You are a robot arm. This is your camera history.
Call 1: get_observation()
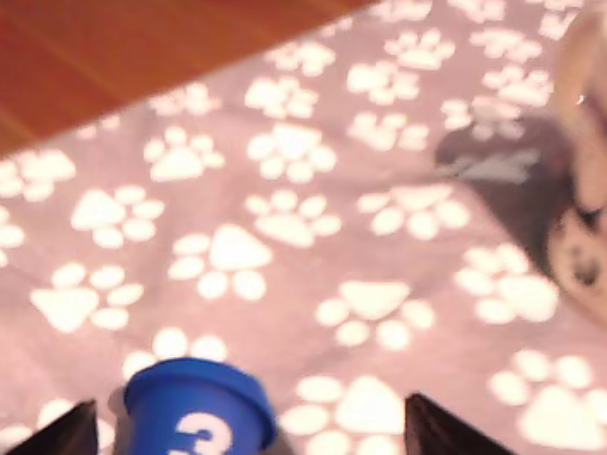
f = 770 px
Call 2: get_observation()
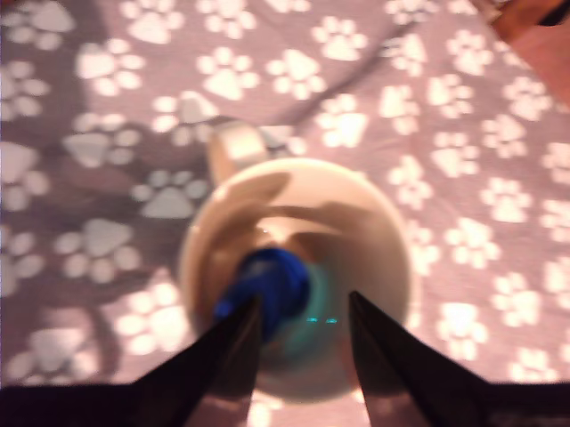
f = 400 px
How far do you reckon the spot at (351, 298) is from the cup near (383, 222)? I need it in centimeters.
3.7 cm
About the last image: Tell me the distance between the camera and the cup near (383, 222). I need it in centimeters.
14.8 cm
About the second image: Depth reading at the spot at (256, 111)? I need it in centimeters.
22.7 cm
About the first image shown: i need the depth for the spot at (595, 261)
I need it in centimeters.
23.4 cm
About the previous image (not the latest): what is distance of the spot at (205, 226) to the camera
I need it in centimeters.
25.6 cm
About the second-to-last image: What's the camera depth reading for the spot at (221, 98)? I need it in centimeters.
32.8 cm
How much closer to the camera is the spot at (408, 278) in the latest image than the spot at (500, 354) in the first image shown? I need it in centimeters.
8.2 cm
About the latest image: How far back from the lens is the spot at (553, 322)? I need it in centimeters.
24.6 cm
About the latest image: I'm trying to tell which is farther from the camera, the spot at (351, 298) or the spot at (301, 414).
The spot at (301, 414)
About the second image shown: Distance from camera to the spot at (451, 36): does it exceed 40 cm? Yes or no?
No
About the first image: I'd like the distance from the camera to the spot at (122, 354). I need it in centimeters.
21.0 cm
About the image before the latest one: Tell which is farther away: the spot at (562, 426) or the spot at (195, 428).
The spot at (562, 426)
